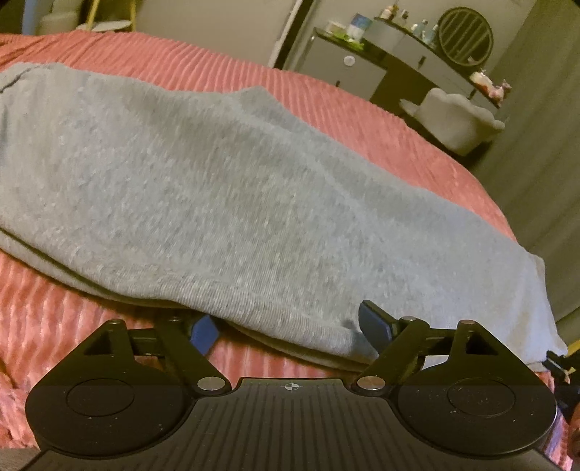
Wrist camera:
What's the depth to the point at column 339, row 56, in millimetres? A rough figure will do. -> Seen from the camera, the point at column 339, row 56 lies at a depth of 1122 mm.
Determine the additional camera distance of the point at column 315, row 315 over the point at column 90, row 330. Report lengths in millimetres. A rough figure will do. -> Seen from the camera, the point at column 315, row 315 lies further off than the point at column 90, row 330 by about 46 mm.
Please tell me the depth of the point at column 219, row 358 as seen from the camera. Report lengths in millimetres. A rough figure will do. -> The depth of the point at column 219, row 358 is 133 mm.
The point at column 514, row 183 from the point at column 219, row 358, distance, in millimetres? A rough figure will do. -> The point at column 219, row 358 lies at a distance from the point at column 514, row 183 of about 1565 mm.
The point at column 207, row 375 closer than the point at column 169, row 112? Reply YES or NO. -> YES
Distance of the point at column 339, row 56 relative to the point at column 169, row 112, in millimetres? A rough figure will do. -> distance from the point at column 169, row 112 to the point at column 339, row 56 is roughly 1279 mm
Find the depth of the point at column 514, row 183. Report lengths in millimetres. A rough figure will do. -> Along the camera's viewing axis, the point at column 514, row 183 is 1044 mm out.
